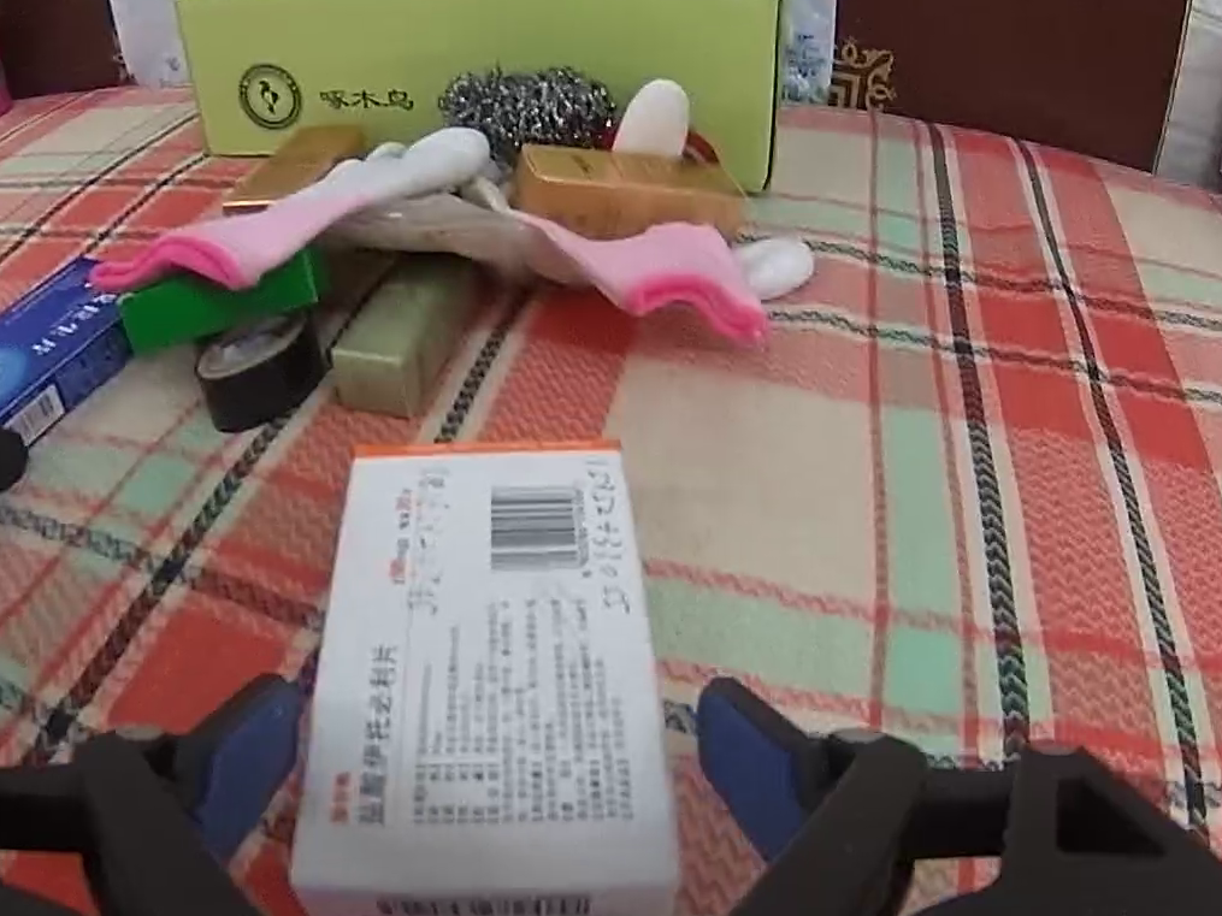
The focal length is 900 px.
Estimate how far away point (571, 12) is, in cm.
31.7
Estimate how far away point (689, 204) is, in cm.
29.2
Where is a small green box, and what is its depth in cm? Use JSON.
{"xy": [228, 302], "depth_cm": 24.7}
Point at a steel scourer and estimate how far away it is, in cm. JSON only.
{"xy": [526, 102], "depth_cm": 30.9}
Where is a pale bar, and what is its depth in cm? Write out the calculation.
Location: (401, 342)
Edge pixels: (359, 307), (450, 359)
Size in pixels = √((450 − 359)² + (359 − 307)²) = 105 px
True size ≈ 3.1 cm
Depth = focal length × true size / size in pixels = 900 × 3.1 / 105 = 26.6 cm
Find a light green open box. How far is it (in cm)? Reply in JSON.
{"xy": [491, 55], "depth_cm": 34.0}
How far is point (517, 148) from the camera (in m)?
0.311
